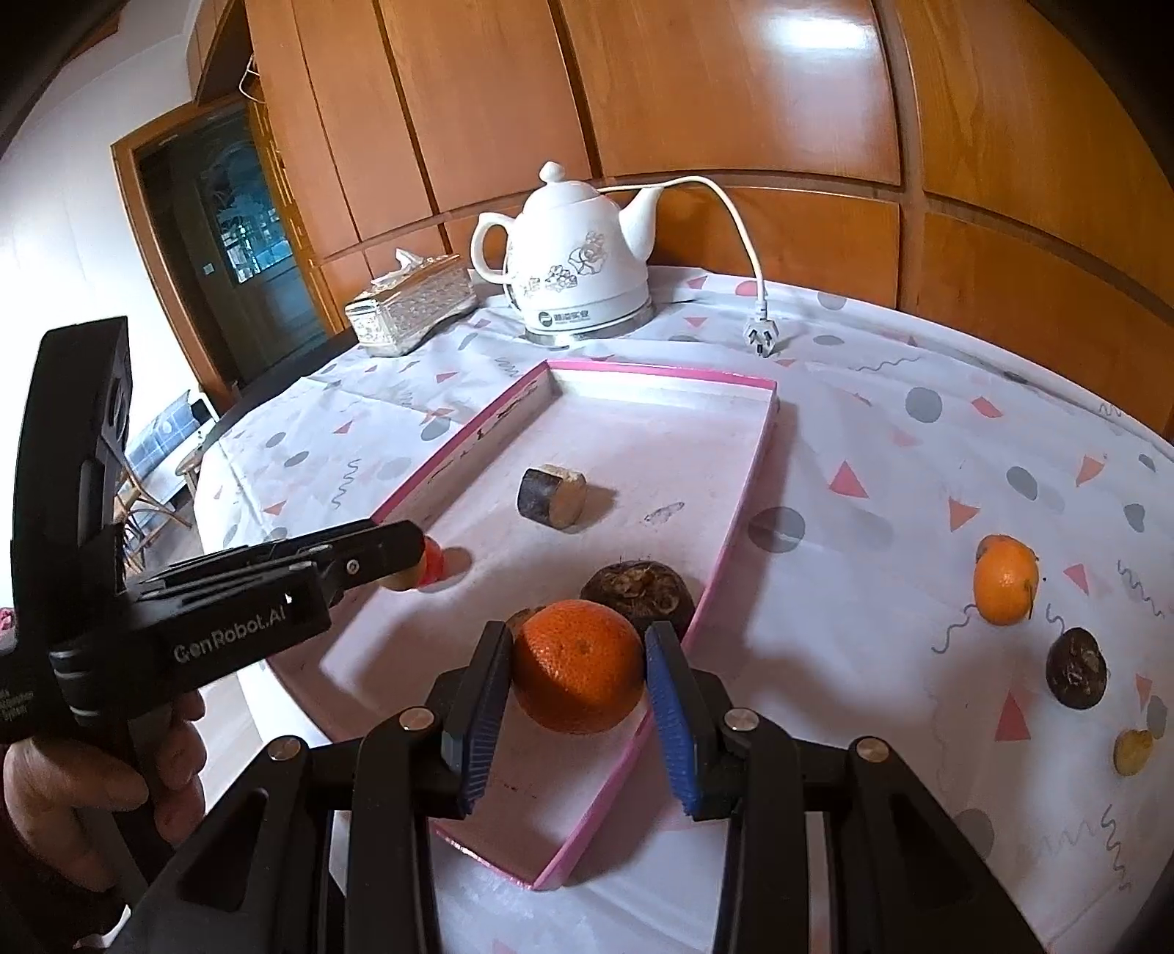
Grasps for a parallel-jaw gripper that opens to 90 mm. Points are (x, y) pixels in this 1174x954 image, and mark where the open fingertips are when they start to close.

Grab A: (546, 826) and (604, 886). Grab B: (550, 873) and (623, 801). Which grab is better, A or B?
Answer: A

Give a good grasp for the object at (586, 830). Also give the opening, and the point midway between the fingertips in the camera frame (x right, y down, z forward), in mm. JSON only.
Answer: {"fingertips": [[560, 797], [616, 878]], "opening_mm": 38, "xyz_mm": [4, 113, 127]}

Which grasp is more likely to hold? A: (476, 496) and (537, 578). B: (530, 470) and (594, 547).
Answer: B

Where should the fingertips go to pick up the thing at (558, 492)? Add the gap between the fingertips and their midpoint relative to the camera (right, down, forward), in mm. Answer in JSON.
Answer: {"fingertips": [[509, 503], [598, 522]], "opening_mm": 56, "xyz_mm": [-14, 0, 246]}

